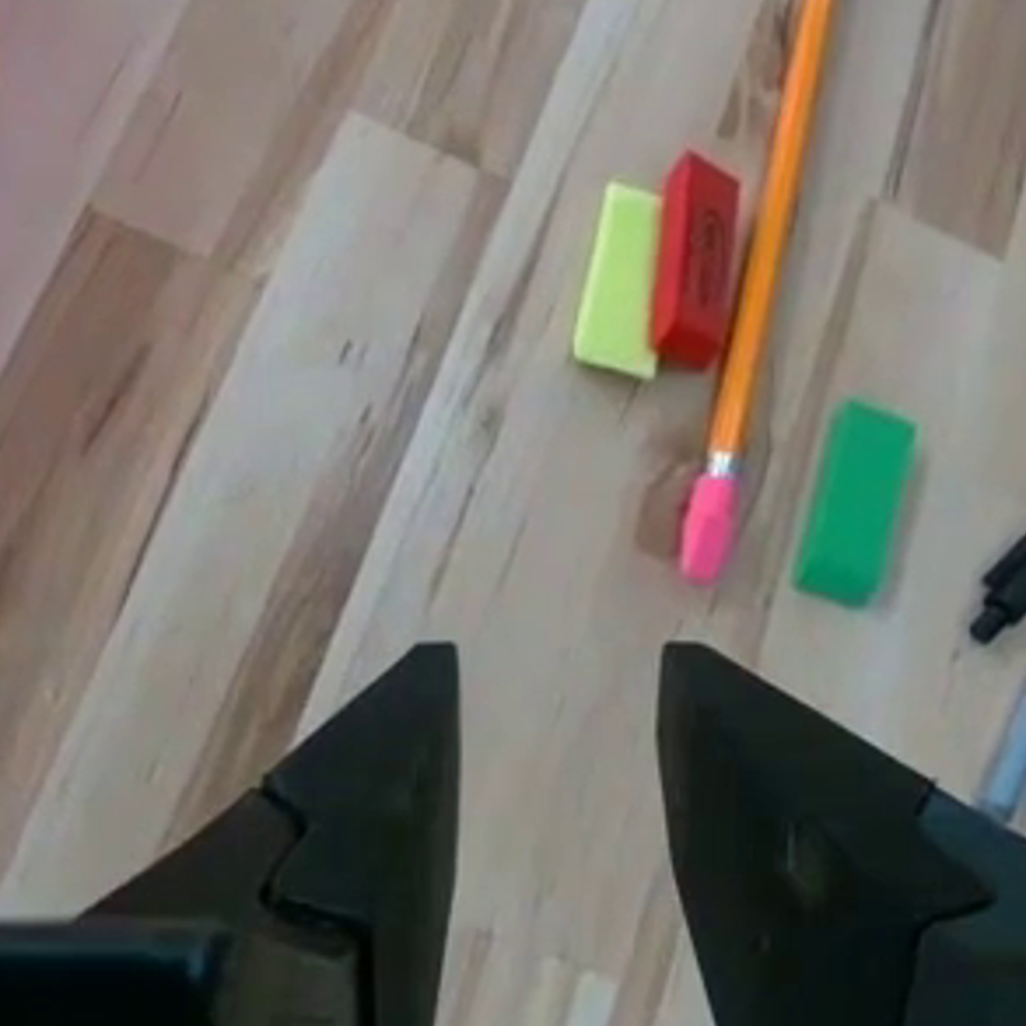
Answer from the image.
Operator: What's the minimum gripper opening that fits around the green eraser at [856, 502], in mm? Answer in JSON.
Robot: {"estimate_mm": 23}
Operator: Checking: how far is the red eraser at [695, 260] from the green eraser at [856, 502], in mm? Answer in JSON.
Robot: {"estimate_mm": 72}
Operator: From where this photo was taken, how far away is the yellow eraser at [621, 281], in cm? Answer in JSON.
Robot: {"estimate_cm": 28.0}
